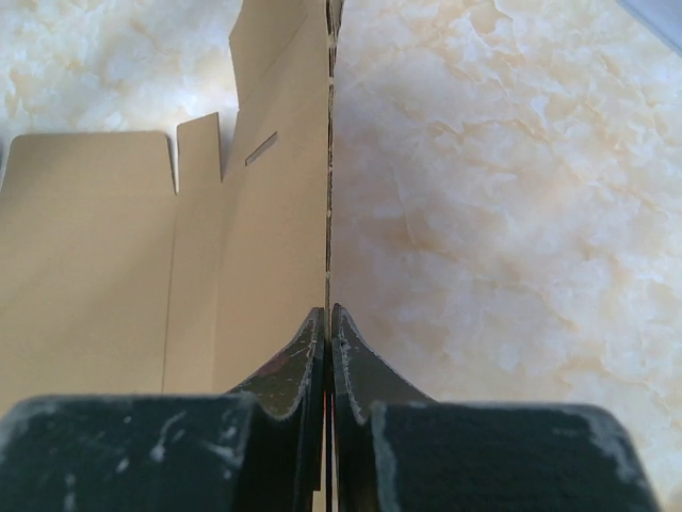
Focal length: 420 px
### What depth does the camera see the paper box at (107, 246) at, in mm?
362

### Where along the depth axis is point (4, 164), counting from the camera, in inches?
15.5

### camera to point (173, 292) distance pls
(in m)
0.353

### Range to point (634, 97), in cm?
32.2

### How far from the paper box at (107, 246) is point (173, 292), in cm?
7.4

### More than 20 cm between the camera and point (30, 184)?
Yep.

